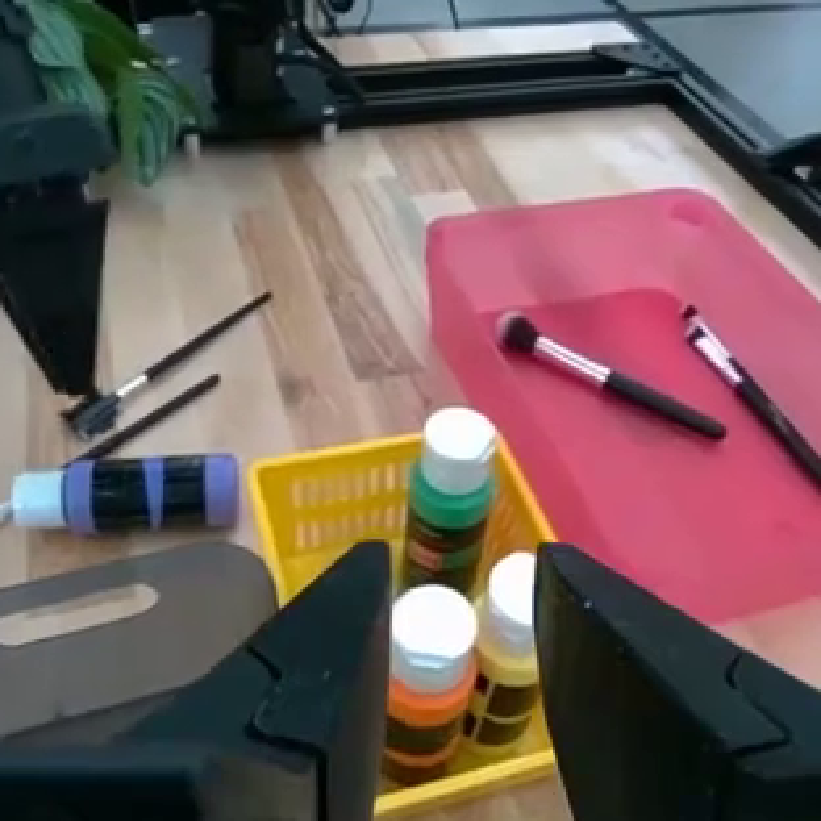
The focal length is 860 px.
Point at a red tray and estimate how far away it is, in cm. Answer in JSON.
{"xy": [696, 514], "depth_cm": 43.4}
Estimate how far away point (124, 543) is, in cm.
40.1
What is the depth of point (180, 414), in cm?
46.2
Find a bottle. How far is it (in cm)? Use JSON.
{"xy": [451, 482], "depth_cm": 32.2}
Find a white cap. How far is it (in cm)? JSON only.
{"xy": [432, 622], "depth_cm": 26.4}
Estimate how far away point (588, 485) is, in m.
0.444
